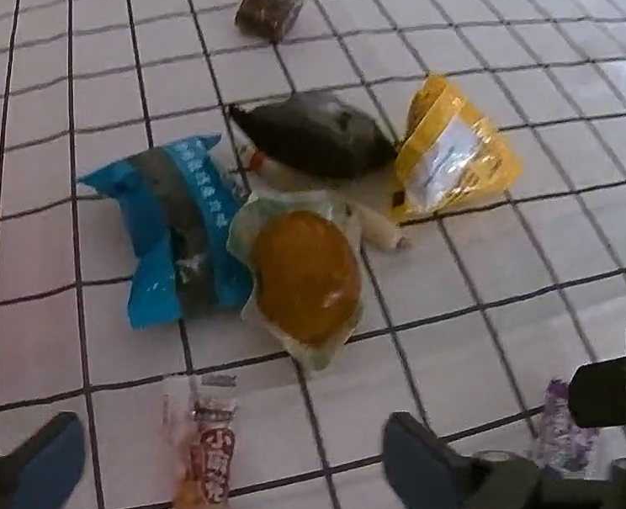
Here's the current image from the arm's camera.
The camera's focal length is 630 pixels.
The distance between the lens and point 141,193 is 21.9 centimeters.
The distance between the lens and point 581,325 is 23.2 centimeters.
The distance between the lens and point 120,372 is 20.9 centimeters.
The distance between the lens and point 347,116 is 23.8 centimeters.
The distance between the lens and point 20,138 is 27.8 centimeters.
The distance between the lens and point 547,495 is 8.8 centimeters.
